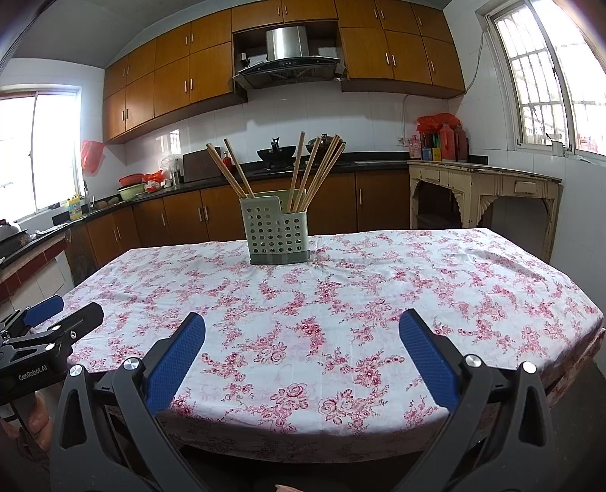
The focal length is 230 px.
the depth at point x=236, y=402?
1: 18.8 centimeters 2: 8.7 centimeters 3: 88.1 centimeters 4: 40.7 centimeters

1

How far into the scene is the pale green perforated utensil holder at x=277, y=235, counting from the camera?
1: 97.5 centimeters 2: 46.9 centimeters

2

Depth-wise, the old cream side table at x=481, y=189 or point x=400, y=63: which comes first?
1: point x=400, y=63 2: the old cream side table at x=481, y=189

2

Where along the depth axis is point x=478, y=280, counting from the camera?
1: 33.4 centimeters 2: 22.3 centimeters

1

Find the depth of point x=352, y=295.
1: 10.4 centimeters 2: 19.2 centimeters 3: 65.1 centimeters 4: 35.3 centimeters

4

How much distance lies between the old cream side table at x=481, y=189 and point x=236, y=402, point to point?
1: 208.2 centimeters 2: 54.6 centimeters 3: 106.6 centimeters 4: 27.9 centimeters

3

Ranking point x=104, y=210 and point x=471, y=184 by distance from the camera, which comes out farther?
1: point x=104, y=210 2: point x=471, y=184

1

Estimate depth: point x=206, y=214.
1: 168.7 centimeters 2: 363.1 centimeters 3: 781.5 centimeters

1

